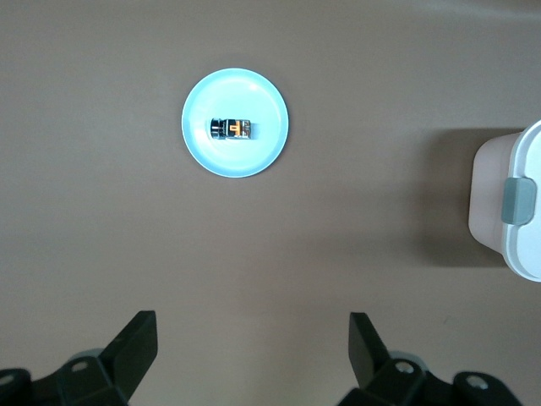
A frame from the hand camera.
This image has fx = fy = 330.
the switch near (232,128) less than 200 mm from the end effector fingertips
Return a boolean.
False
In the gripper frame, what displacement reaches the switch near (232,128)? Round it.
2 in to the left, 6 in up and 16 in forward
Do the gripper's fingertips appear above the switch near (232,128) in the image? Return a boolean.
False
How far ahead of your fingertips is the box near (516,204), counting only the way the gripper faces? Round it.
11 in
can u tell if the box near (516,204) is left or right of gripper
Right
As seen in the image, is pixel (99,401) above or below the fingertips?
Below
